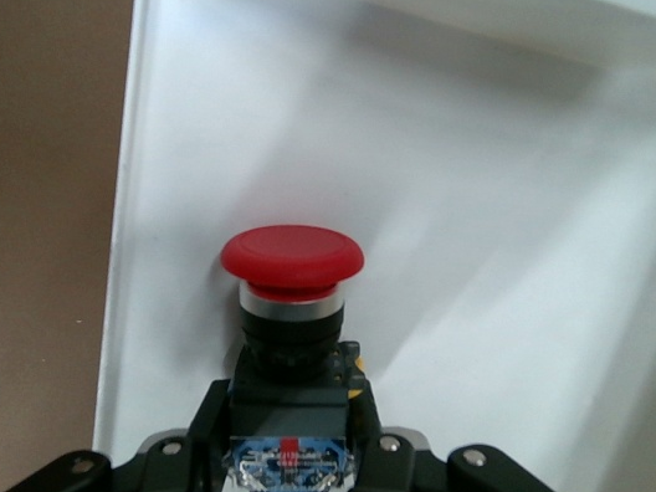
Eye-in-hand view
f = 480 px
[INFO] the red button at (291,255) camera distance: 13 centimetres.
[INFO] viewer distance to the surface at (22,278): 29 centimetres.
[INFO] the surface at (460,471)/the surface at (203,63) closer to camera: The surface at (460,471).
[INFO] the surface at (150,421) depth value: 17 centimetres.
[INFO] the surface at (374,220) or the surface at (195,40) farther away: The surface at (374,220).
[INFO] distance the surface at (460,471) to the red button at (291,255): 6 centimetres.
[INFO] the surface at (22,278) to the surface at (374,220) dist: 24 centimetres.
